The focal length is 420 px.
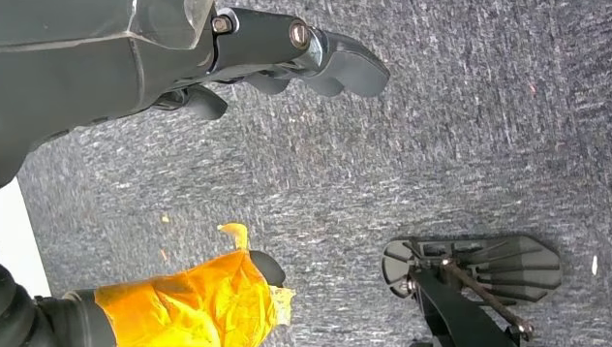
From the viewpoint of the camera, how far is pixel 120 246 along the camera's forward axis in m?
0.943

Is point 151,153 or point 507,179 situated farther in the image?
point 151,153

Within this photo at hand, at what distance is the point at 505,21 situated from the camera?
52.3cm

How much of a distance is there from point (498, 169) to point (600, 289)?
18.8cm

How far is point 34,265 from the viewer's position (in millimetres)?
1112

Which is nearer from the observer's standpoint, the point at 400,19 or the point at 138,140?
the point at 400,19

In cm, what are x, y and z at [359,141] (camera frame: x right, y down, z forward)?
(7.9, -4.8, 63.5)

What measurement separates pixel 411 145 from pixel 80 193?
2.613ft

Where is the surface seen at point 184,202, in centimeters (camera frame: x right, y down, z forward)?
(-24.6, 5.8, 82.5)

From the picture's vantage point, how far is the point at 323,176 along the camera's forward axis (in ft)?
2.207

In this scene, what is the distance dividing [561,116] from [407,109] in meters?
0.181

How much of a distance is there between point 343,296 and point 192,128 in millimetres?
410

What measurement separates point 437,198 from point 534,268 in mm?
146

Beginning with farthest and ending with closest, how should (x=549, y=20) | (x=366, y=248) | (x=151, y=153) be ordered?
(x=151, y=153)
(x=366, y=248)
(x=549, y=20)

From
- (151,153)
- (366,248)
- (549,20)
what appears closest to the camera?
(549,20)

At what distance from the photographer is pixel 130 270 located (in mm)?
942

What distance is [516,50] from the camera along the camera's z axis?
1.719 feet

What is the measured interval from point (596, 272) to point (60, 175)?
3.564ft

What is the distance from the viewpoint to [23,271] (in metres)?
1.094

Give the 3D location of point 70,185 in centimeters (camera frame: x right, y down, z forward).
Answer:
(-58.6, 3.0, 99.1)

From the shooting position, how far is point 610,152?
1.645 feet

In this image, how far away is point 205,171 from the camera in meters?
0.785

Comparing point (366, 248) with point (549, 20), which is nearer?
point (549, 20)
